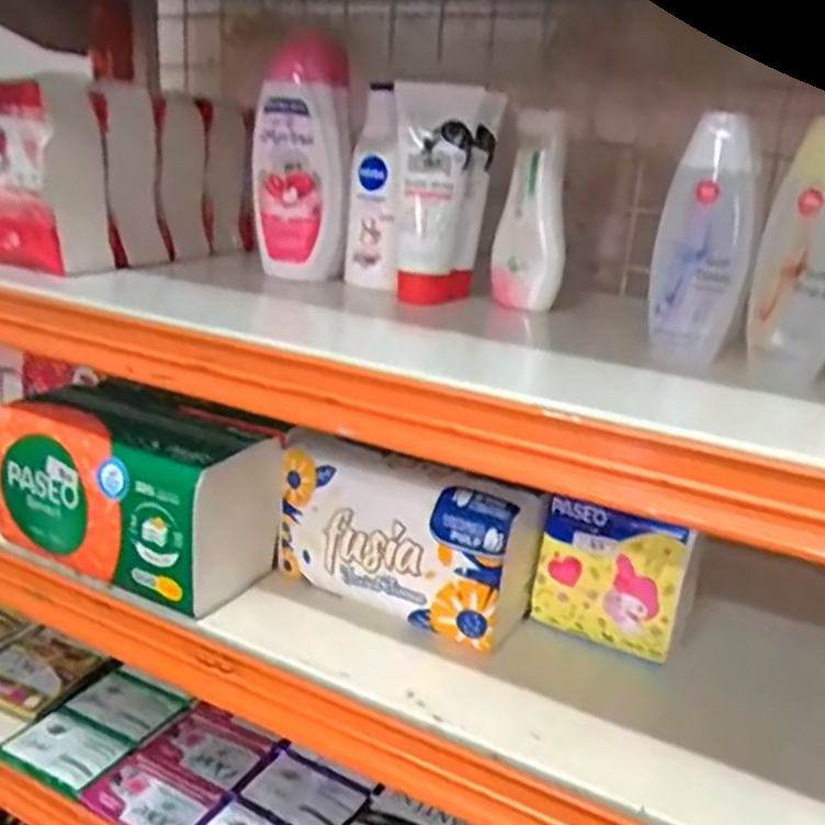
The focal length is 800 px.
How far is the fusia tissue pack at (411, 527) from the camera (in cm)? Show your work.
Edges: (281, 506), (533, 578)
Real size: about 18.1 cm
Size in the image = sqrt((533 - 281)^2 + (578 - 506)^2) = 262 px
Distance = focal length * real size / size in the image = 800 * 18.1 / 262 = 55.3 cm
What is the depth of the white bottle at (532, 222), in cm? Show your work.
Edges: (529, 109), (527, 311)
Real size: about 14.6 cm
Size in the image = sqrt((529 - 527)^2 + (311 - 109)^2) = 202 px
Distance = focal length * real size / size in the image = 800 * 14.6 / 202 = 57.8 cm
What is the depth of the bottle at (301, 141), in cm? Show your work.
Edges: (302, 33), (302, 281)
Real size: about 18.9 cm
Size in the image = 281 - 33 = 248 px
Distance = focal length * real size / size in the image = 800 * 18.9 / 248 = 61.0 cm
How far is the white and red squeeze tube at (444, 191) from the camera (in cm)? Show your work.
Edges: (449, 84), (449, 299)
Real size: about 15.6 cm
Size in the image = 299 - 84 = 215 px
Distance = focal length * real size / size in the image = 800 * 15.6 / 215 = 58.0 cm
